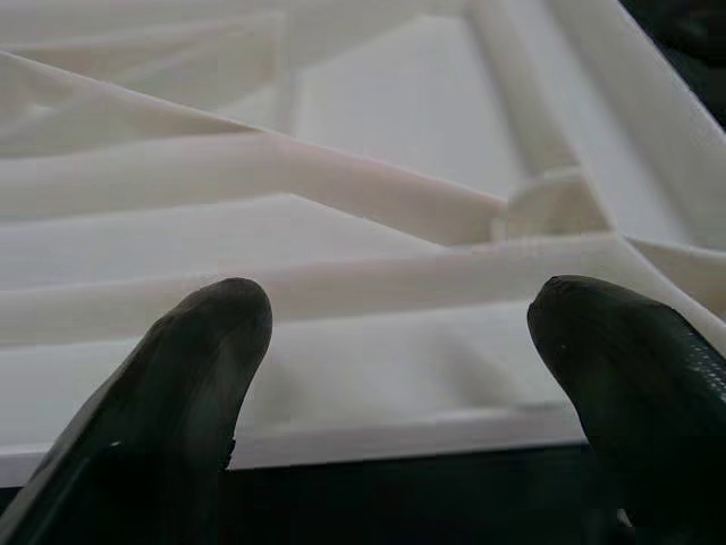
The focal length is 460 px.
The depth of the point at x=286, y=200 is 8.1 inches.
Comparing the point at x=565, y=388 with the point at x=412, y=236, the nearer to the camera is the point at x=565, y=388.
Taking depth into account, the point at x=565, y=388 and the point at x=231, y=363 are 2.5 inches apart.
